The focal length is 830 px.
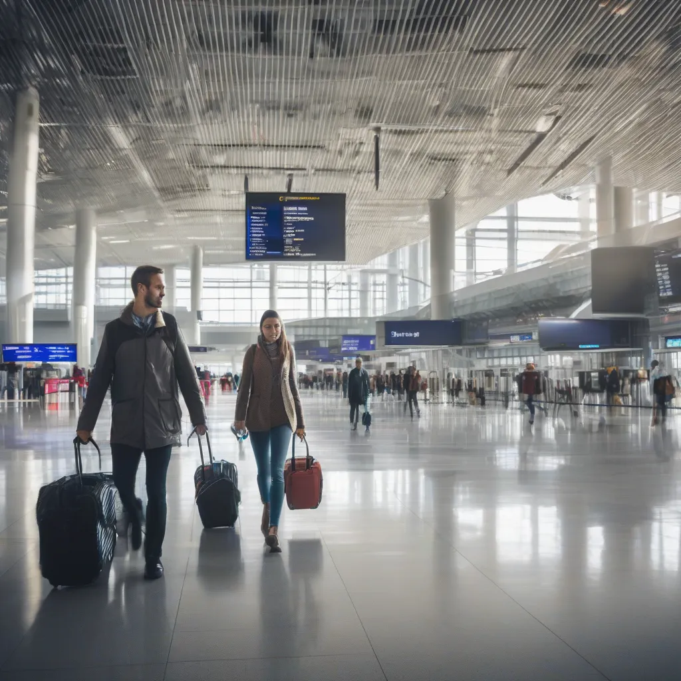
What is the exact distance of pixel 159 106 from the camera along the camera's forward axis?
805 inches

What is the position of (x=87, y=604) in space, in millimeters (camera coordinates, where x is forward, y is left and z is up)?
(4223, 1283, -1340)

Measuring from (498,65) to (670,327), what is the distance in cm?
1053

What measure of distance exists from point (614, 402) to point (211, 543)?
24.8 metres

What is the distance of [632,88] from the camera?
19.3 m

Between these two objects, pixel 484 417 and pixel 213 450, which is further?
pixel 484 417

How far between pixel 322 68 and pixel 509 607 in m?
15.7

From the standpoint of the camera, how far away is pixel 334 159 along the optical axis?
25.8m

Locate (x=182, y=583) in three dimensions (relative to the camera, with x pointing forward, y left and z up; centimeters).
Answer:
(465, 88, -136)

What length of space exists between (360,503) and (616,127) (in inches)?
709

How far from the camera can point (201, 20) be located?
623 inches

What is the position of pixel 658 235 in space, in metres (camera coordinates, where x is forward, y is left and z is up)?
(24.02, -9.18, 3.02)

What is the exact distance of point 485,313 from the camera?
29.8 meters

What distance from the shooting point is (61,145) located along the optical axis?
2419 centimetres

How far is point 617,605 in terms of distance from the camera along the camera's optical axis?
4191 mm

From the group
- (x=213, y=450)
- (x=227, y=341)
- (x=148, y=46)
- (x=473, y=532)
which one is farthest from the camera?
(x=227, y=341)

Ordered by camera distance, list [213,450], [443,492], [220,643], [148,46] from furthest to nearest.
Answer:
1. [148,46]
2. [213,450]
3. [443,492]
4. [220,643]

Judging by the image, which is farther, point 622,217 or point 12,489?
point 622,217

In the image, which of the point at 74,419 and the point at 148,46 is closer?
the point at 148,46

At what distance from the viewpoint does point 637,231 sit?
25484mm

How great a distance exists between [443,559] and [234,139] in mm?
20013

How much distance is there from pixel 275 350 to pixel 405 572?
6.21 feet

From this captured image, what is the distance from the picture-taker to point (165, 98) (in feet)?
65.2
